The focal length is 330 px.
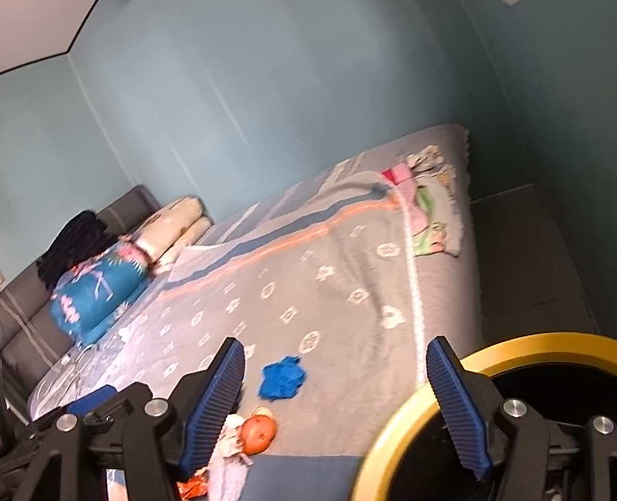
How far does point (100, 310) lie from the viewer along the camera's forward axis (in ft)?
4.89

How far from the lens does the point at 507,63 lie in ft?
2.99

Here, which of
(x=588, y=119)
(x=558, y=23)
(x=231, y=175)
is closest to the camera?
(x=558, y=23)

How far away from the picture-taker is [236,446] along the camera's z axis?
364 mm

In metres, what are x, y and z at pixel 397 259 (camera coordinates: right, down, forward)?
(0.160, 0.016, 0.581)

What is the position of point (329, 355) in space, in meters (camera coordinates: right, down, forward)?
(0.031, 0.161, 0.490)

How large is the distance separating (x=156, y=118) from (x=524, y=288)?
2.47m

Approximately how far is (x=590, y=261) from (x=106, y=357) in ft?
5.79

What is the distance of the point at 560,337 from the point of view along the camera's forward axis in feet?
0.71

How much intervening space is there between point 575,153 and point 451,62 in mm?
996

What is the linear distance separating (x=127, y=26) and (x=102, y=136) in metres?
1.02

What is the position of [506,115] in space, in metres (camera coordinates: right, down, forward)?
(0.949, -0.668, 1.301)

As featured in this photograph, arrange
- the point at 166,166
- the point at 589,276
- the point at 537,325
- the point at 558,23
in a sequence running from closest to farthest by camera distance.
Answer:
the point at 558,23 < the point at 589,276 < the point at 537,325 < the point at 166,166

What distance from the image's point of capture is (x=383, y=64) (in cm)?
142.0

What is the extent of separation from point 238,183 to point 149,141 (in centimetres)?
87.1

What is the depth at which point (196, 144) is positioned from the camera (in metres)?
2.12

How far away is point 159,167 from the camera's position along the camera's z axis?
7.795ft

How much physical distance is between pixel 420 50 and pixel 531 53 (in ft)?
2.89

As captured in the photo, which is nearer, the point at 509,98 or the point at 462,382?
the point at 462,382

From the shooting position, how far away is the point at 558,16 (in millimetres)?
306

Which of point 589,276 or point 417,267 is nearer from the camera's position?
point 417,267

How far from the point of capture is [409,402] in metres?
0.26

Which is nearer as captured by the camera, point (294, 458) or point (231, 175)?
point (294, 458)
